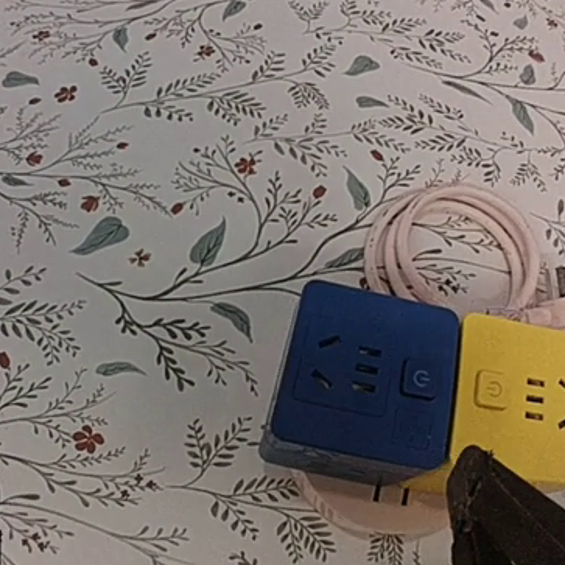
(1) Is the plug at (523,383) less than 300 millimeters from the gripper's fingertips? Return a boolean.
Solution: True
(2) Is the blue socket block at (361,413) less than 100 millimeters from the gripper's fingertips? Return a boolean.
Solution: True
